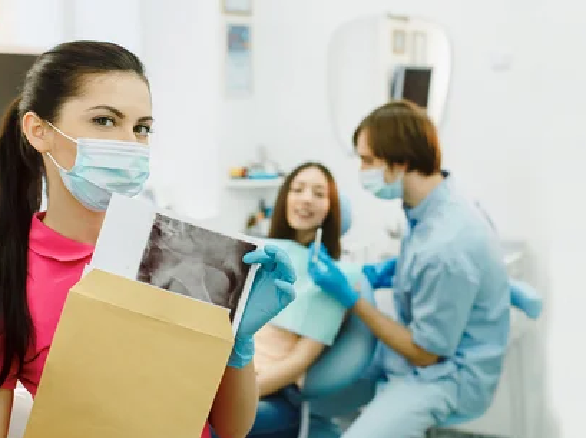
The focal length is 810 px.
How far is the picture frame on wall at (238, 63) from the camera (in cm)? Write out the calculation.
Opposite edges: (238, 23), (238, 95)
Actual span: about 31.4 cm
Span in pixels = 95 - 23 = 72 px
Distance from the camera = focal length * actual span / span in pixels = 810 * 31.4 / 72 = 353.2 cm
